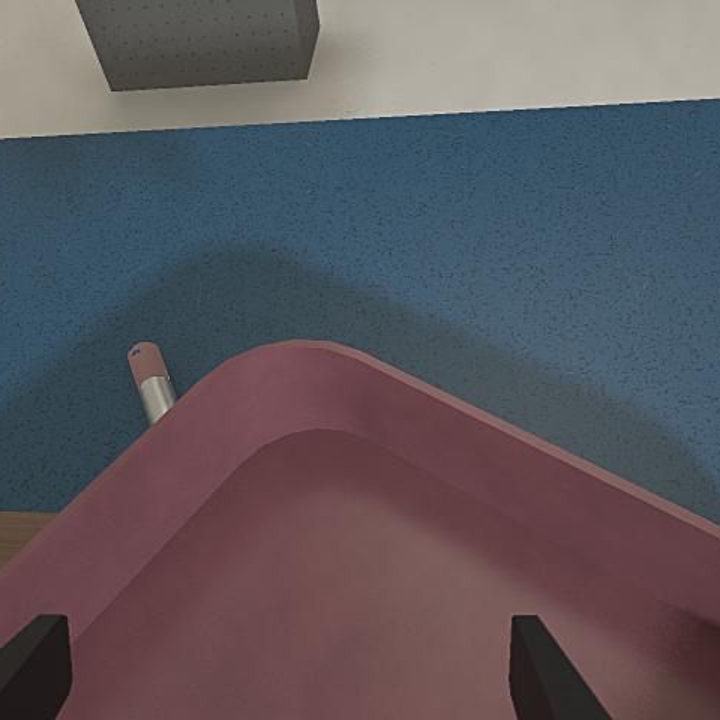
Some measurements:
which closer to fingertip, the point at (89, 515) or the battery
Answer: Should be the point at (89, 515).
Along the viewing direction, how far away is the point at (491, 656)?
Answer: 9.4 inches, roughly.
How far to the side of the end effector does the point at (491, 656) lie?
Answer: Maybe 2.0 inches to the right.
In the wrist-mounted camera's picture, how far above or below the tool's aim does the point at (491, 656) appear?
Answer: About 3.2 inches down.
